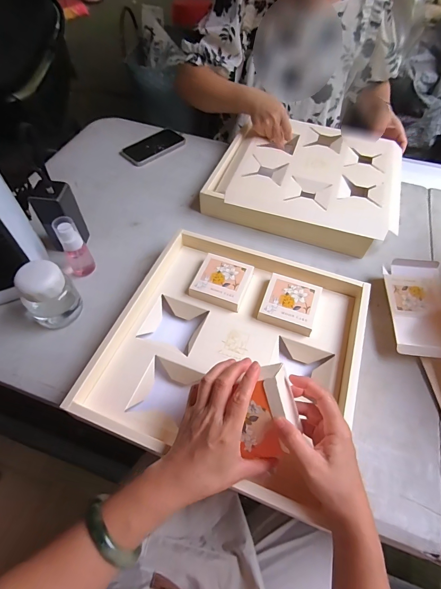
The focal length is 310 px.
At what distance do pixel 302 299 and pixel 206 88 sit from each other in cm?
58.8

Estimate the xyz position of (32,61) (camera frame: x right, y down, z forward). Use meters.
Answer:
(-0.876, -1.086, 1.450)

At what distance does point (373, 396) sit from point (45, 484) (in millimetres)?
1286

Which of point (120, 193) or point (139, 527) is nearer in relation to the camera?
point (139, 527)

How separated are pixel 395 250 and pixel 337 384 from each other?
0.330 meters

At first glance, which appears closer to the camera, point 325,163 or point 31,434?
point 325,163

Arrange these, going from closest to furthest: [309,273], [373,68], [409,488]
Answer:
1. [409,488]
2. [309,273]
3. [373,68]

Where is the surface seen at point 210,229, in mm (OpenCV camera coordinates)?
(-22, -137, 658)

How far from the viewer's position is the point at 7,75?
1382 mm

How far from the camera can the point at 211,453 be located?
0.310m

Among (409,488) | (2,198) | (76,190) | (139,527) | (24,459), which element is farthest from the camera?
(24,459)

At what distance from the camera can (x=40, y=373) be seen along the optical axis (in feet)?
1.569

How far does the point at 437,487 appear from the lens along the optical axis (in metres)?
0.400

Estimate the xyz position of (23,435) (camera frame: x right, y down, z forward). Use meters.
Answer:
(-0.746, 0.532, 1.176)

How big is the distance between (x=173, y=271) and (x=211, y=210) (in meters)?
0.183

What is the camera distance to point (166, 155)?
2.604 feet

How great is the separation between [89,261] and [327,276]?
1.431 ft

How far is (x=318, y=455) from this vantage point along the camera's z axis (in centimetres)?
30.4

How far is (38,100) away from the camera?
1577 mm

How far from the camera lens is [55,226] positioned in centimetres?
49.6

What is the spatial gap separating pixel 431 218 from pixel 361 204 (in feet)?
0.700

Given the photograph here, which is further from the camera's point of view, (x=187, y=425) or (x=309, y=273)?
(x=309, y=273)

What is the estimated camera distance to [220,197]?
0.638 metres
